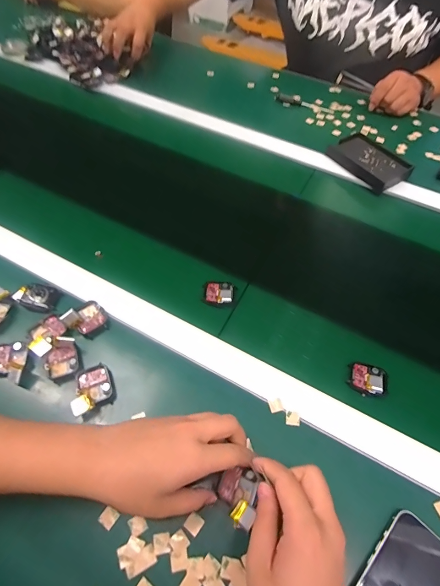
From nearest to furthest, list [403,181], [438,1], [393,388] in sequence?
1. [393,388]
2. [403,181]
3. [438,1]

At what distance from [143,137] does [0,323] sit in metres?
0.60

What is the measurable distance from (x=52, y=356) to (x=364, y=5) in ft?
3.02

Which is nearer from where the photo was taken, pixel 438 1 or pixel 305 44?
pixel 438 1

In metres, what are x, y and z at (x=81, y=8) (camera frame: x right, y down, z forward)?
(-0.426, -0.878, 1.006)

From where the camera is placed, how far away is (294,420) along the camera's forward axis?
366 mm

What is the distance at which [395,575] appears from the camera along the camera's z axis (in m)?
0.29

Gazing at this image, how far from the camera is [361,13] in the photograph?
713 millimetres

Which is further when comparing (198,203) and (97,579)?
(198,203)

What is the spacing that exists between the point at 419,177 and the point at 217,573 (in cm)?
68.1

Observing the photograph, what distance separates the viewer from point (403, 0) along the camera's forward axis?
67.8 cm

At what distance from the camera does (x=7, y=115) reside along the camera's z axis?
2.936 feet

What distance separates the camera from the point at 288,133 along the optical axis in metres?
0.74

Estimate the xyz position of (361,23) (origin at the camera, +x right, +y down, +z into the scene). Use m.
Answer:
(0.315, -0.601, 0.725)

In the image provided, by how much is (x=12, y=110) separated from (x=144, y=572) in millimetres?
1048

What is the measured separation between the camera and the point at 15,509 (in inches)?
12.04

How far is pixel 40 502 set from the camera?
0.31m

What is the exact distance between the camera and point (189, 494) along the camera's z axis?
0.29 m

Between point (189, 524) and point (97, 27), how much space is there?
1027mm

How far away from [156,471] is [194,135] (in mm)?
793

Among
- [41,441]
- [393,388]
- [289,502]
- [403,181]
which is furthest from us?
[403,181]

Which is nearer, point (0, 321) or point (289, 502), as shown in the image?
point (289, 502)

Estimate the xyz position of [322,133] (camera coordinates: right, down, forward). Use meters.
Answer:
(0.219, -0.340, 0.695)
